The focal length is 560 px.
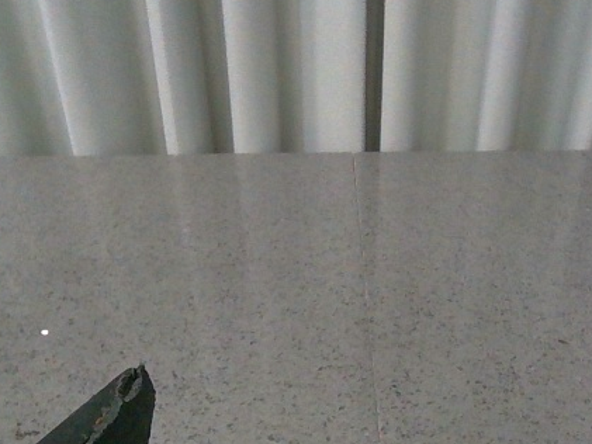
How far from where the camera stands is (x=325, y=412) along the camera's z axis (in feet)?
0.990

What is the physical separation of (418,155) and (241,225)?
247 millimetres

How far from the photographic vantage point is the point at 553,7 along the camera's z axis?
61.3cm

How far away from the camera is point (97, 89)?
2.211 feet

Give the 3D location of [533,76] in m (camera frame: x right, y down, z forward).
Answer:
(0.274, -0.168, 0.643)

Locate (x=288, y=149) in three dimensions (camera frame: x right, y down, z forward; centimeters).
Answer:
(-0.8, -9.0, 70.9)

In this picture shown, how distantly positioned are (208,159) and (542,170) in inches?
14.50

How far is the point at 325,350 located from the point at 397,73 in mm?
390

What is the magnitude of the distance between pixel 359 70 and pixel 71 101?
335 mm

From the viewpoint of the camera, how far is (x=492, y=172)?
1.959ft

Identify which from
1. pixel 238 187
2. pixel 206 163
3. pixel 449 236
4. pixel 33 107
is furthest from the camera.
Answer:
pixel 33 107

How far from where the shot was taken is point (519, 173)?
592 millimetres

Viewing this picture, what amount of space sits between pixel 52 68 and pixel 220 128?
0.203m

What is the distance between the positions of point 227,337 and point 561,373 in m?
0.208

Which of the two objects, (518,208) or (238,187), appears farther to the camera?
(238,187)

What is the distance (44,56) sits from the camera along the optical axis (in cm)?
67.0

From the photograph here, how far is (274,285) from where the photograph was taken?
415 millimetres

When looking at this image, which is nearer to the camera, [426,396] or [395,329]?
[426,396]

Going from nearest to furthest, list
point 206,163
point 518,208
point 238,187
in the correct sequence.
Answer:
1. point 518,208
2. point 238,187
3. point 206,163

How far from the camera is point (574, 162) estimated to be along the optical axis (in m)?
0.616

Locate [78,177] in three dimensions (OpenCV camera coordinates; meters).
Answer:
(-0.233, -0.047, 0.612)

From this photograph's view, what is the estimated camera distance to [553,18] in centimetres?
61.8

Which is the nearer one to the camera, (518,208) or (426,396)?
(426,396)
